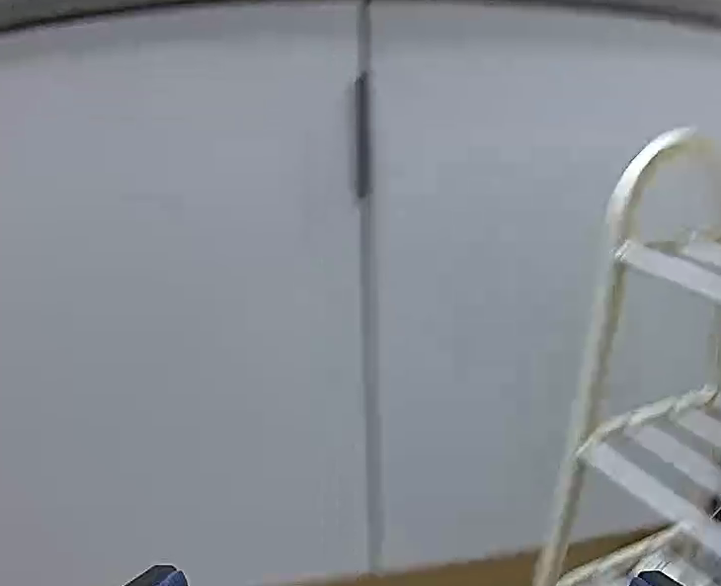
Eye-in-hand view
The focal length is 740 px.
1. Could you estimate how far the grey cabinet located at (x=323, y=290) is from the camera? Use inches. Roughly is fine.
Roughly 29 inches from the viewpoint.
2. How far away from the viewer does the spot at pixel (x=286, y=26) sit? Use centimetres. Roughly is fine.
64 centimetres or so.
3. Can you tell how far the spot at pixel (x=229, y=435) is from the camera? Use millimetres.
Roughly 763 millimetres.
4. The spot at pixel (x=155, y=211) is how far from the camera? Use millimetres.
The camera is 674 millimetres from the spot at pixel (x=155, y=211).
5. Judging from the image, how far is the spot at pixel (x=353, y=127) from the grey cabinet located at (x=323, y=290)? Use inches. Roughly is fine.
Straight line: 6 inches.
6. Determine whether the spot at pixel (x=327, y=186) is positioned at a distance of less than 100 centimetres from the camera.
yep
